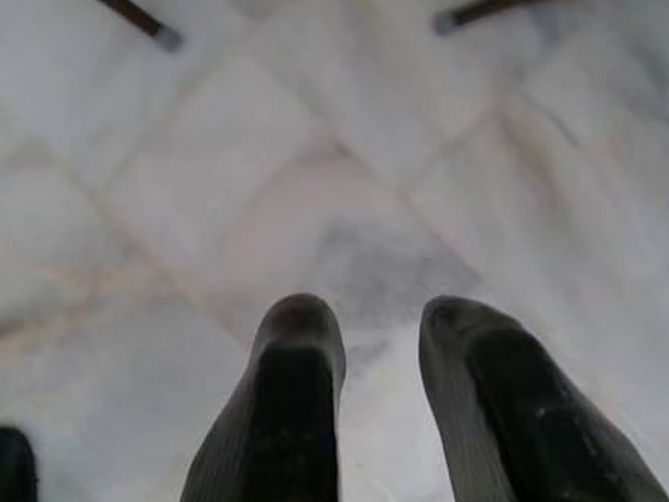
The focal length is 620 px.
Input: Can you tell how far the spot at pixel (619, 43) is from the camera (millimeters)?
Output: 855 mm
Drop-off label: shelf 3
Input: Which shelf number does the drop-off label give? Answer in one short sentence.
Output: The label gives shelf 3.
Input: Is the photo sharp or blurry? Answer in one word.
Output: Blurry
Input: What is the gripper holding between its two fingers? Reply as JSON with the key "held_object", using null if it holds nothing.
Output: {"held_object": null}
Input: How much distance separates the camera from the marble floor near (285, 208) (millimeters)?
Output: 707 mm
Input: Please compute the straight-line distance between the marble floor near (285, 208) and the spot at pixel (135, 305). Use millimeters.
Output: 201 mm
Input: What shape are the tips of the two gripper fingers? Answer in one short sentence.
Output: The fingertips are rounded.
